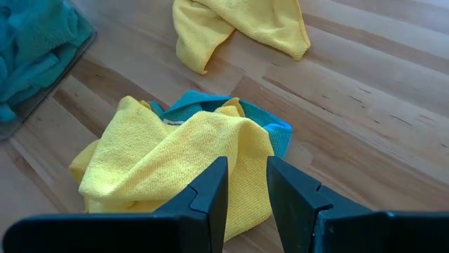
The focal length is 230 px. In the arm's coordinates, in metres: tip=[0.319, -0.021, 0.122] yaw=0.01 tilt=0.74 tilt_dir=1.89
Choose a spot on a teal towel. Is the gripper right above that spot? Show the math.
Teal towel: at (195, 101)
Spot straight below the gripper: (275, 187)
Gap right in the image: about -0.082 m
Gap up in the image: about 0.095 m
Image right, in the arm's axes = (cos(yaw), sin(yaw)) = (cos(0.01), sin(0.01)) = (1.000, 0.010)
Image up, in the arm's axes = (-sin(yaw), cos(yaw)) = (-0.010, 1.000)
Move = gap right * image right + gap up * image up = -0.082 * (1.000, 0.010) + 0.095 * (-0.010, 1.000) = (-0.083, 0.094) m
Goal = tip + move = (0.319, -0.021) + (-0.083, 0.094) = (0.236, 0.073) m
Distance to move = sqrt((-0.083)^2 + 0.094^2) = 0.125 m
Lined up (within 0.02 m)? 0.125 >= 0.02, so no
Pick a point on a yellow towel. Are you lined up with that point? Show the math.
Yellow towel: at (136, 167)
Spot straight below the gripper: (275, 187)
Gap right in the image: about -0.112 m
Gap up in the image: about 0.013 m
Image right, in the arm's axes = (cos(yaw), sin(yaw)) = (cos(0.01), sin(0.01)) = (1.000, 0.010)
Image up, in the arm's axes = (-sin(yaw), cos(yaw)) = (-0.010, 1.000)
Move = gap right * image right + gap up * image up = -0.112 * (1.000, 0.010) + 0.013 * (-0.010, 1.000) = (-0.112, 0.012) m
Goal = tip + move = (0.319, -0.021) + (-0.112, 0.012) = (0.207, -0.009) m
Distance to move = sqrt((-0.112)^2 + 0.012^2) = 0.113 m
Lined up (within 0.02 m)? 0.113 >= 0.02, so no
